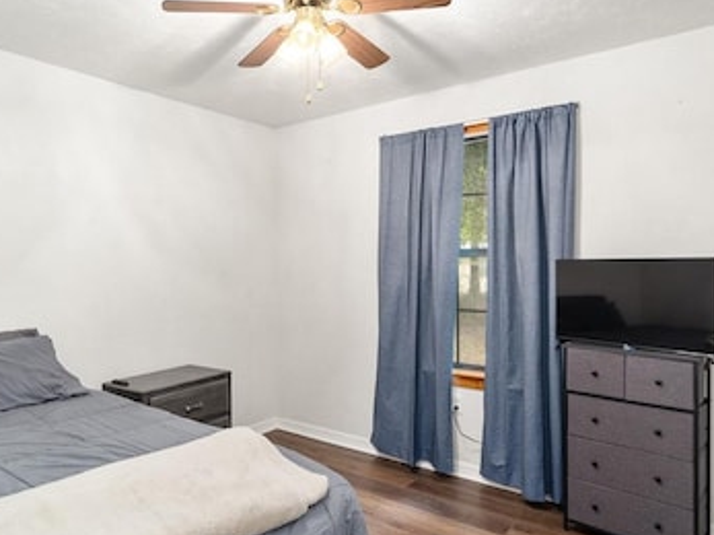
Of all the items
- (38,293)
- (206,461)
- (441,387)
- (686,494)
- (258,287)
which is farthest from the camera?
(258,287)

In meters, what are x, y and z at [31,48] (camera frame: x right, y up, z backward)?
(-1.79, 1.21, -2.67)

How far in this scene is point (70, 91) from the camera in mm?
2971

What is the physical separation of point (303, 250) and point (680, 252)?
257cm

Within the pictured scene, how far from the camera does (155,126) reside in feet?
11.2

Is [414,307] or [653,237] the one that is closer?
[653,237]

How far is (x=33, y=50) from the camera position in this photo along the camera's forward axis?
2.69 m

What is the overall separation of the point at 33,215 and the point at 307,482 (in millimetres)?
2336

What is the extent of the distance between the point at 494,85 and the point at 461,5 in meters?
1.01

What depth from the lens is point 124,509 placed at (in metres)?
1.31

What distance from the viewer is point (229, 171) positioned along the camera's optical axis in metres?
3.92

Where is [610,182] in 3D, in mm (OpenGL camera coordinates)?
(1399, 479, -2895)

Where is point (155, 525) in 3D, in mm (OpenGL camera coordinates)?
(-504, -639, -1238)

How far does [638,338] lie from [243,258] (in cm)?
278

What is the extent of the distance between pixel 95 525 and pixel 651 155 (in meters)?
2.97

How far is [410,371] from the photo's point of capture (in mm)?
3478

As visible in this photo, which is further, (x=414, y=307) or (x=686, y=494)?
(x=414, y=307)

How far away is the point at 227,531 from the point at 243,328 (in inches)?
112

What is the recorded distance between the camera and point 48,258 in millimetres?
2886

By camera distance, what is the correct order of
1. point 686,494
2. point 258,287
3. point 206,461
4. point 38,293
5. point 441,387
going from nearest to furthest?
point 206,461 → point 686,494 → point 38,293 → point 441,387 → point 258,287

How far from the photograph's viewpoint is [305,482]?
157cm

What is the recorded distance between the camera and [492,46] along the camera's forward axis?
2780 mm

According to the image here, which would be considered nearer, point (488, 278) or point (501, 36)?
point (501, 36)
